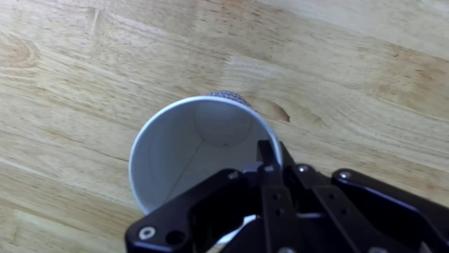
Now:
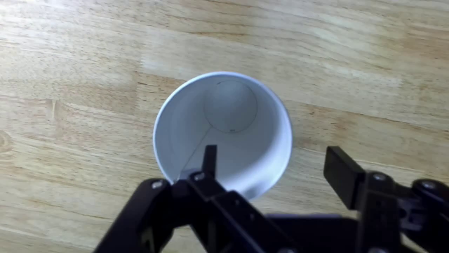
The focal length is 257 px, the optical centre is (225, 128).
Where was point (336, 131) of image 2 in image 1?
[420, 80]
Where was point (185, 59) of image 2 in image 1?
out of view
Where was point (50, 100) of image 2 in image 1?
[93, 9]
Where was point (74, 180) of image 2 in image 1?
[103, 111]
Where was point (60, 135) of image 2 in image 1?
[96, 53]
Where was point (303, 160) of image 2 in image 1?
[377, 112]
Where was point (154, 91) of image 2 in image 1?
[217, 11]
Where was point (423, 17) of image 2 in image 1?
out of view
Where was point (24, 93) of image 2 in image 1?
out of view
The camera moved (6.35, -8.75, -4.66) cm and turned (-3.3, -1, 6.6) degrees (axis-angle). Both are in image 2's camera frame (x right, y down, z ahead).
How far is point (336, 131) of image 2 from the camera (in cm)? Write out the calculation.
In image 1: (420, 80)
Lens distortion: small
Corrected for the turn = (420, 80) rotated by (3.3, 1, -6.6) degrees = (422, 41)
Shift in y = 41 − 131 = -90 px
Pixels from centre = 41 − 128 = -87 px
Depth = (focal length × move down − pixels from centre × move ahead) ÷ shift = (257 × (-8.75) − (-87) × (-4.66)) ÷ (-90) = (-2248.75 − 405.42) ÷ (-90) = -2654.17 ÷ (-90) = 29.5 cm
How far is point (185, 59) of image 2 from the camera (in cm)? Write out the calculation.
In image 1: out of view, so can't triangulate
Depth ≈ 28.4 cm
